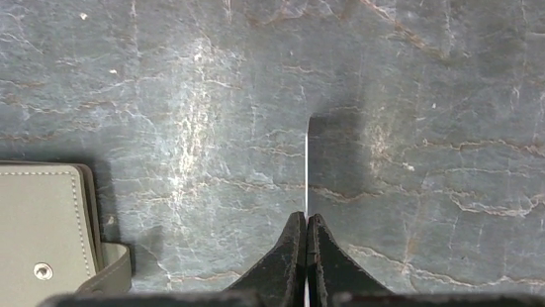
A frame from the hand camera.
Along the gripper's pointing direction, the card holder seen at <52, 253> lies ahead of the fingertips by 0.3 inches.
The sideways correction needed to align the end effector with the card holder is 4.8 inches left.
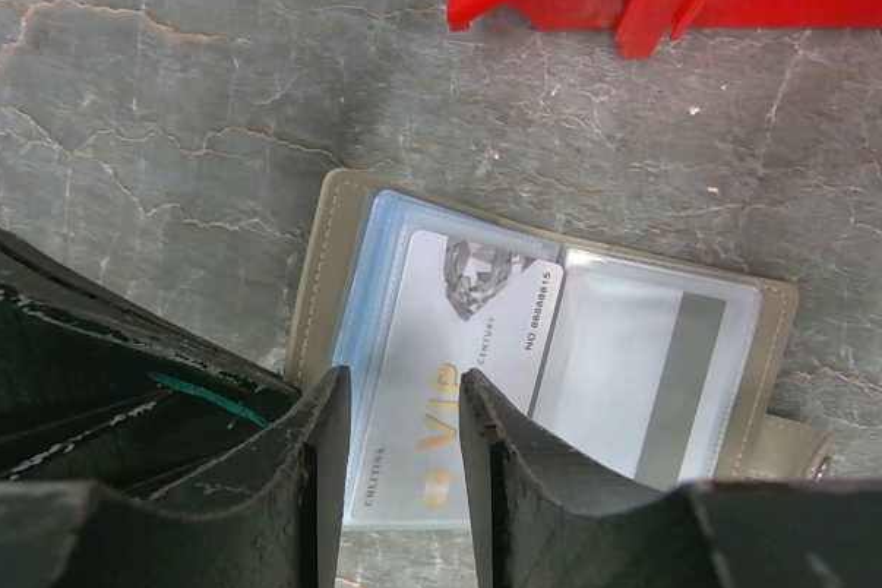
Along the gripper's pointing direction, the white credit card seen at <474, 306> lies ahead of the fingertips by 1.0 inches.
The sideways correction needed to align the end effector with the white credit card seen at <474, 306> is 0.8 inches right.
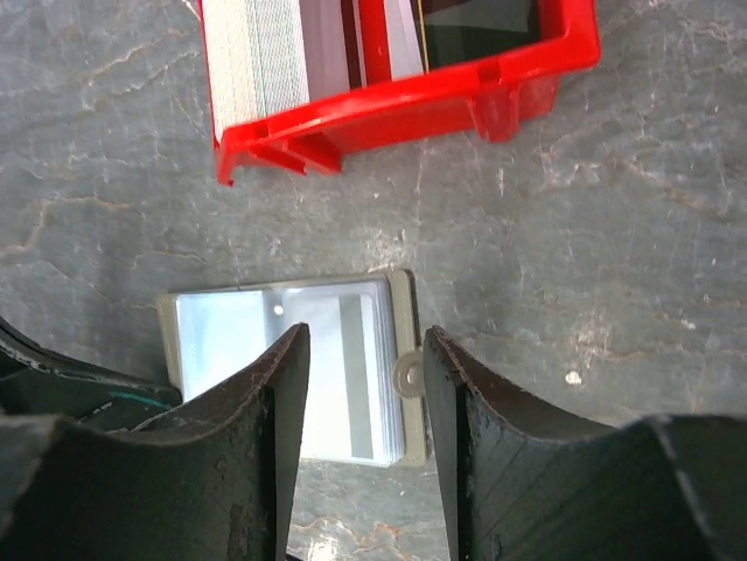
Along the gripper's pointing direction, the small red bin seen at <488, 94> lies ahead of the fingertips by 2.7 inches.
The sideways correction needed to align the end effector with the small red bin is 1.7 inches right.
